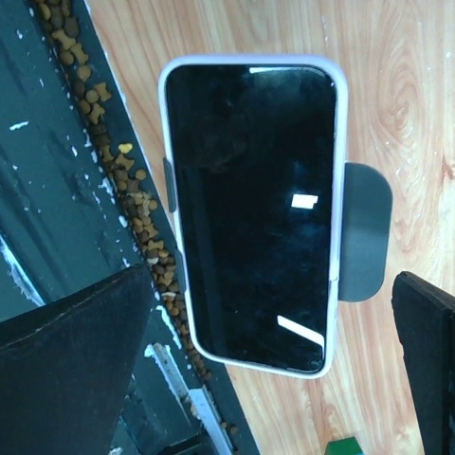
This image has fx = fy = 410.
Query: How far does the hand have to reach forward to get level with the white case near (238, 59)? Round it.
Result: 0.06m
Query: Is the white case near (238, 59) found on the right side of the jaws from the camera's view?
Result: No
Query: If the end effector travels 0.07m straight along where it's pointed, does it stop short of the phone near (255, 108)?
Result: No
